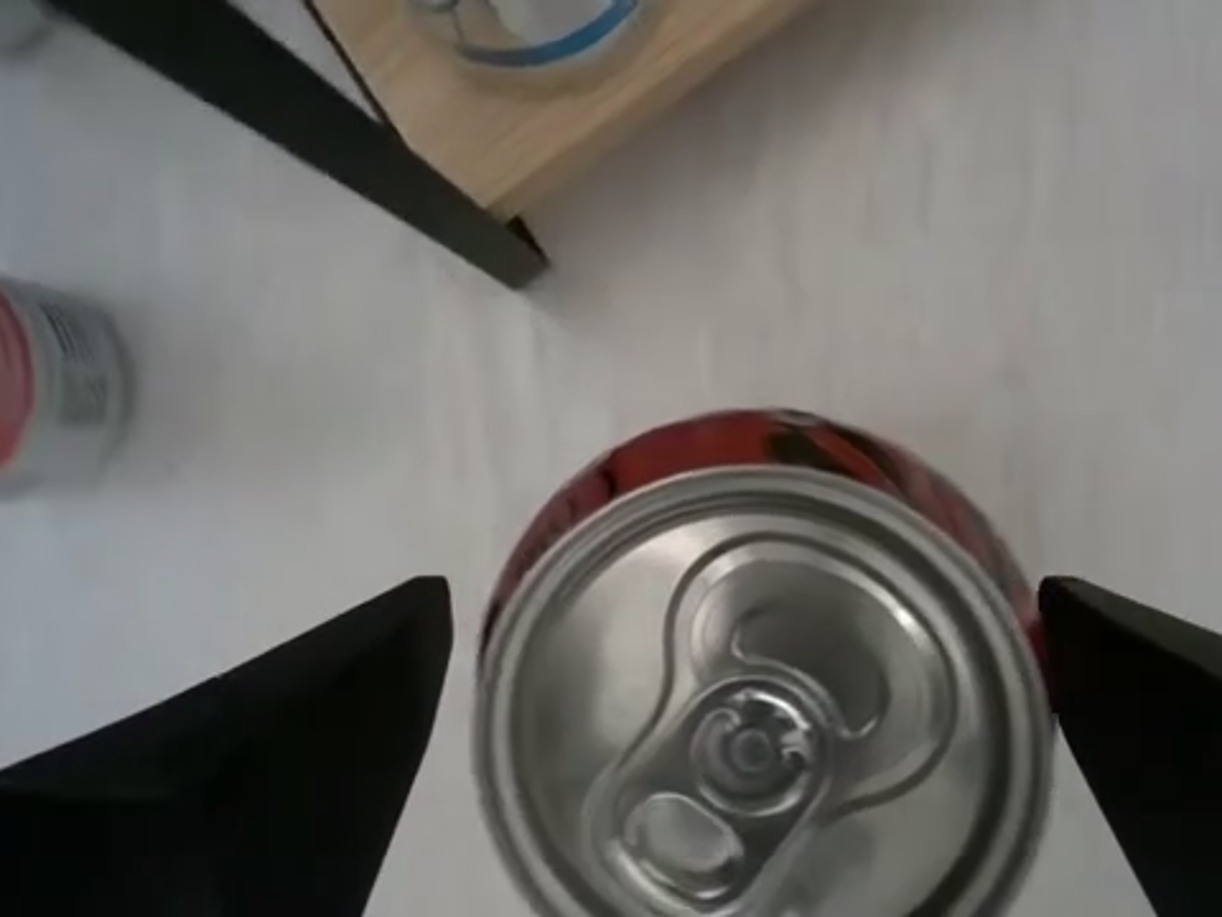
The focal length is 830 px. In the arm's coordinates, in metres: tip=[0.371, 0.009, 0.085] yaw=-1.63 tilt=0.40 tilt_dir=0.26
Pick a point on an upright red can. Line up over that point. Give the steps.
Upright red can: pixel (767, 686)
Where the gripper would land: (735, 609)
Error right in the image ≈ 0.004 m
Error up in the image ≈ -0.004 m
Image right, in the arm's axes = (cos(yaw), sin(yaw)) = (cos(-1.63), sin(-1.63)) = (-0.059, -0.998)
Image up, in the arm's axes = (-sin(yaw), cos(yaw)) = (0.998, -0.059)
Move = error right × image right + error up × image up = 0.004 × (-0.059, -0.998) + (-0.004) × (0.998, -0.059) = (-0.004, -0.004) m
New position = tip + move = (0.371, 0.009) + (-0.004, -0.004) = (0.367, 0.005) m
Length of the move = √((-0.004)² + (-0.004)²) = 0.006 m
Lined up already (within 0.02 m)? 0.006 < 0.02, so yes
